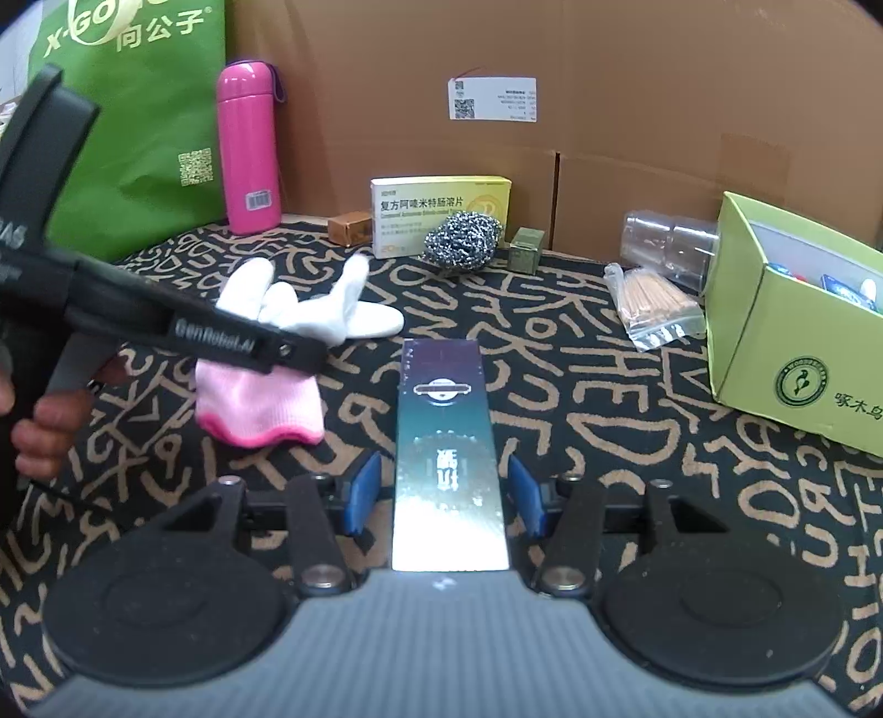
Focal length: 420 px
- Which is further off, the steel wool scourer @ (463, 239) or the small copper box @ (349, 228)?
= small copper box
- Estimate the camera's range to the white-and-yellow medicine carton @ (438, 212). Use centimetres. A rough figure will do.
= 33
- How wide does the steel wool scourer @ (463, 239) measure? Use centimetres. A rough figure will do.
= 5
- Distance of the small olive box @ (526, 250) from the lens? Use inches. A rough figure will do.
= 12
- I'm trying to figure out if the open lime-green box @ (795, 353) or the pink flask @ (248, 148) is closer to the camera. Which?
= open lime-green box
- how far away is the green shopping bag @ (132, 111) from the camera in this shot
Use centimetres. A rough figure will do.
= 31
